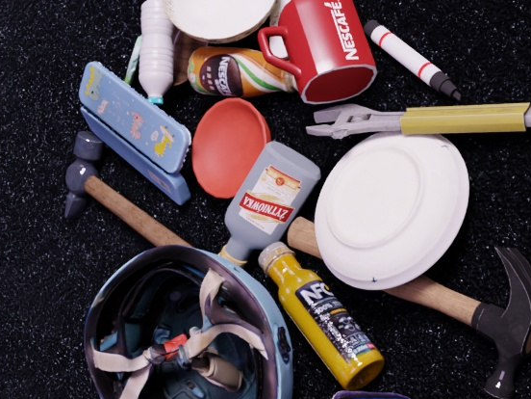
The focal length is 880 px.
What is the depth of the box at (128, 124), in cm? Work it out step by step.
Opposite edges: (79, 99), (189, 191)
Physical size: about 18.7 cm
Size in the image = sqrt((189 - 79)^2 + (191 - 99)^2) = 143 px
Distance = focal length * physical size / size in the image = 880 * 18.7 / 143 = 115.1 cm
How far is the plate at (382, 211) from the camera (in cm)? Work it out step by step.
Opposite edges: (389, 132), (389, 288)
Physical size: about 16.0 cm
Size in the image = 288 - 132 = 156 px
Distance = focal length * physical size / size in the image = 880 * 16.0 / 156 = 90.3 cm
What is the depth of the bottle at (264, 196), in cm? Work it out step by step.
Opposite edges: (297, 152), (230, 261)
Physical size: about 14.8 cm
Size in the image = sqrt((297 - 230)^2 + (261 - 152)^2) = 128 px
Distance = focal length * physical size / size in the image = 880 * 14.8 / 128 = 101.8 cm
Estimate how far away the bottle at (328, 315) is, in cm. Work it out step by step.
Opposite edges: (267, 246), (372, 381)
Physical size: about 18.8 cm
Size in the image = sqrt((372 - 267)^2 + (381 - 246)^2) = 171 px
Distance = focal length * physical size / size in the image = 880 * 18.8 / 171 = 96.7 cm
